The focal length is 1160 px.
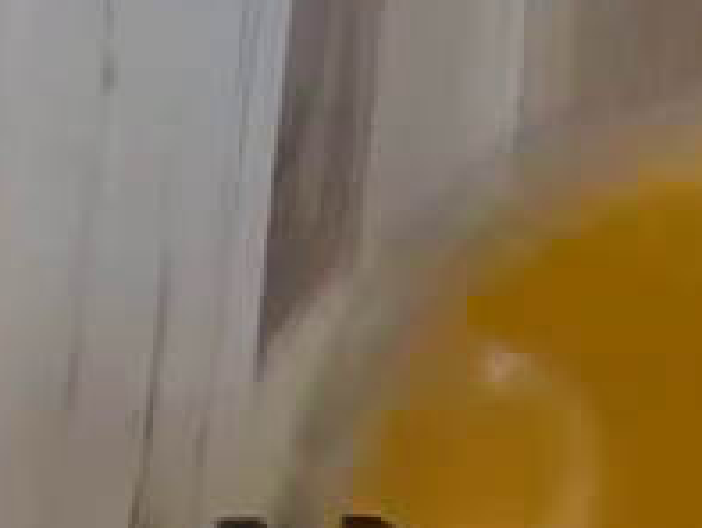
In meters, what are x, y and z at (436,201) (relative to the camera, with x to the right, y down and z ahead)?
(0.015, -0.011, 0.216)

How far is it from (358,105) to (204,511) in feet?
0.26

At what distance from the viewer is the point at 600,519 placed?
15.3 centimetres

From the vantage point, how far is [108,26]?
207 mm

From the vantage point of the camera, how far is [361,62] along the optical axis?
0.22 meters

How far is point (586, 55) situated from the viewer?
22.8 cm

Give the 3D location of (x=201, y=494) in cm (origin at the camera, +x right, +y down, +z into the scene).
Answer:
(-2.6, 4.0, 19.7)

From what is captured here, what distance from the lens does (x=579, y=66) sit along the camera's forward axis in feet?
0.75

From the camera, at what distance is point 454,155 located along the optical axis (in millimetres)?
219

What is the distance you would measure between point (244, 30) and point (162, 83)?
0.02 m

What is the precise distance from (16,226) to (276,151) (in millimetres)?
48

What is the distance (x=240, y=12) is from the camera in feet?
0.70

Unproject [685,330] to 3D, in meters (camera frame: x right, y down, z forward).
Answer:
(0.038, 0.008, 0.141)

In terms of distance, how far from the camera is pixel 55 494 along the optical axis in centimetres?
19.2

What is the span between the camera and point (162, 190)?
8.04 inches
